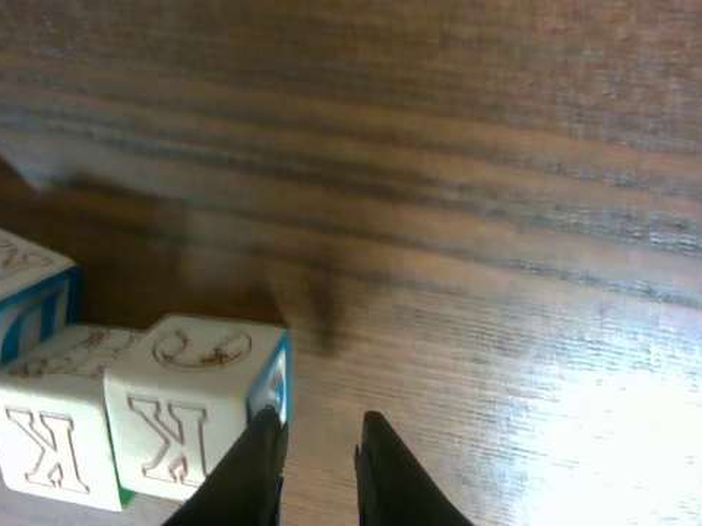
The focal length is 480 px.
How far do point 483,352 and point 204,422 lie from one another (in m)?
0.06

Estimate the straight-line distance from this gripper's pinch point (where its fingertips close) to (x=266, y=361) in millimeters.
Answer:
18

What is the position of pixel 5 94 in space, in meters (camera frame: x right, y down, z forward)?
(-0.081, -0.040, 0.105)

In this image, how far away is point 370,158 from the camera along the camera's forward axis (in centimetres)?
9.8

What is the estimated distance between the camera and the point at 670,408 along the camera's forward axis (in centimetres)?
10.6

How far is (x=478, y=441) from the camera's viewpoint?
11.6cm

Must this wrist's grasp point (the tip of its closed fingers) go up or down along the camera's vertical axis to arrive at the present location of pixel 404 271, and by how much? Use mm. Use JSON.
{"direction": "up", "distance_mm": 33}

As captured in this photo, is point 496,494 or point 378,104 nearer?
point 378,104

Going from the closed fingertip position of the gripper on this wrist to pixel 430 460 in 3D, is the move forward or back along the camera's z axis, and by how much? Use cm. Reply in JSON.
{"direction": "forward", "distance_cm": 2.5}

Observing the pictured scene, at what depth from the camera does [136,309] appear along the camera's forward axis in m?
0.12

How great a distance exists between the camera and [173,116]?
0.10 meters

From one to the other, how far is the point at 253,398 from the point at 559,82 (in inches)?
3.24

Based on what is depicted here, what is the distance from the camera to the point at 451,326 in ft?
0.35

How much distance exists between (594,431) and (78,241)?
0.13 meters

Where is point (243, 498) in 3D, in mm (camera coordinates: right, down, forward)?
(-14, 30, 60)

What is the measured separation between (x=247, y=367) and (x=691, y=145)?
0.09 meters

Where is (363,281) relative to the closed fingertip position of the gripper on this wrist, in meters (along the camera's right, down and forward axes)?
(0.010, -0.030, 0.012)

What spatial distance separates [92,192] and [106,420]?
53mm

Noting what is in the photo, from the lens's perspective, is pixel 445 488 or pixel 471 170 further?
pixel 445 488

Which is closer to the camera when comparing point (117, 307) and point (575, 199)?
point (575, 199)

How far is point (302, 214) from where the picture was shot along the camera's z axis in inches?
4.09

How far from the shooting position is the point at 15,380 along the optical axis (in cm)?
9.6

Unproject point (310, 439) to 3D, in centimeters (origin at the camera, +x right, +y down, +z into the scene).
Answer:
(-1.1, 4.6, 12.3)

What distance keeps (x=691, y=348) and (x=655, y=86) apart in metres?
0.05

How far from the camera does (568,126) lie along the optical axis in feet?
0.30
